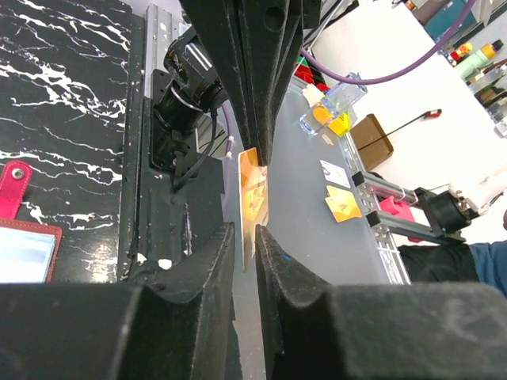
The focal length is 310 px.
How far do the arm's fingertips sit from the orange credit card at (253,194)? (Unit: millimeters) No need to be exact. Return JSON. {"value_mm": 21}
